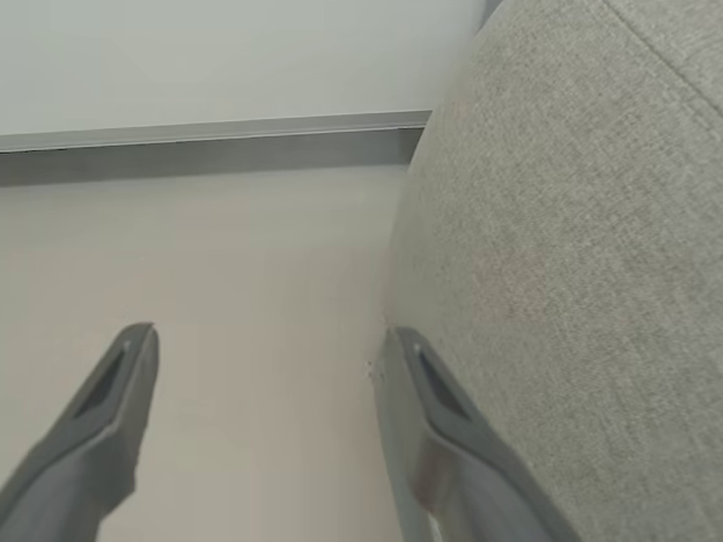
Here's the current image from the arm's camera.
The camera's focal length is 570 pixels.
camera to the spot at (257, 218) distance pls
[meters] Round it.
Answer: around 0.58 m
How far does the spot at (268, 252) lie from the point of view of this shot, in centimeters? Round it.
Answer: around 55 cm
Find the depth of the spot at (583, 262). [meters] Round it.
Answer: around 0.18 m
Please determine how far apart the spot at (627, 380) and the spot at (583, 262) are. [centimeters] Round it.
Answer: around 4 cm
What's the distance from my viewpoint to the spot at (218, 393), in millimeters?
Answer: around 443 mm
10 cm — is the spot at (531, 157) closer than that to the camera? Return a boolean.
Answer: false
